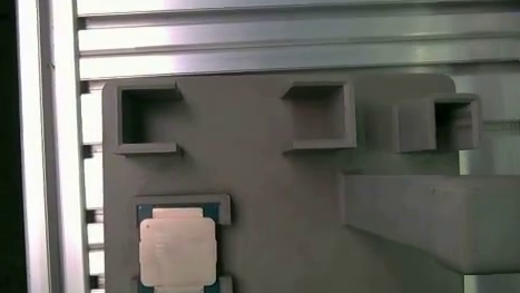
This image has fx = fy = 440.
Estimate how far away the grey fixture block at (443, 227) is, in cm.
14.0
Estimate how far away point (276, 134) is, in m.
0.268
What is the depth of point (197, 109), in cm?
26.9
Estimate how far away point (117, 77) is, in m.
0.274
